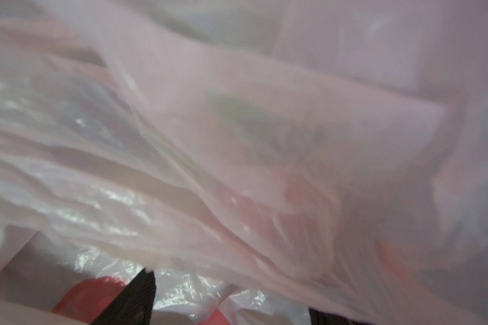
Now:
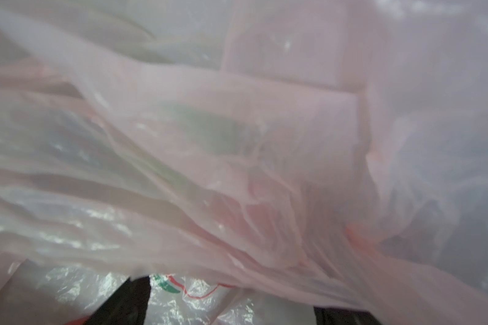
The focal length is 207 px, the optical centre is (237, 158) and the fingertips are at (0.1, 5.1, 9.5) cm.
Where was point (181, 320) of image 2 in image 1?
[193, 294]
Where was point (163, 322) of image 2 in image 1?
[176, 293]
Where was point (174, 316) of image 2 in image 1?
[187, 289]
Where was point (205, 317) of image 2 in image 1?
[216, 293]
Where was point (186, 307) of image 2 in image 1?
[199, 283]
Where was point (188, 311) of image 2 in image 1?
[201, 286]
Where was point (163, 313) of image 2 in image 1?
[177, 285]
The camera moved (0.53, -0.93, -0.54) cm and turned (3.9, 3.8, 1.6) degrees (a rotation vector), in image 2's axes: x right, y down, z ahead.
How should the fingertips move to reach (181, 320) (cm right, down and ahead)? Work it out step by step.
In image 1: (193, 294)
Lens distortion: small
With the camera's turn undone = (193, 294) rotated by (-3.9, -3.8, -1.6) degrees = (180, 319)
Shift in x = 180 - 181 = -1 px, too small to triangulate
Estimated depth ≈ 14.2 cm
Right of the camera ≈ -3.9 cm
Down from the camera ≈ 10.4 cm
From the fingertips = (right, down, depth) - fingertips = (-3.9, 10.4, 14.2) - (0.1, 5.1, 9.5) = (-4.0, 5.3, 4.7) cm
If I closed now, would that point be between the fingertips? no
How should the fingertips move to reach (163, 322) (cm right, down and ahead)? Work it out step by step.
In image 1: (176, 293)
Lens distortion: small, but non-square pixels can throw off triangulation
Estimated depth ≈ 14.1 cm
Right of the camera ≈ -5.1 cm
Down from the camera ≈ 10.4 cm
From the fingertips = (right, down, depth) - fingertips = (-5.1, 10.4, 14.1) - (0.1, 5.1, 9.5) = (-5.2, 5.3, 4.6) cm
If I closed now, would that point be between the fingertips? no
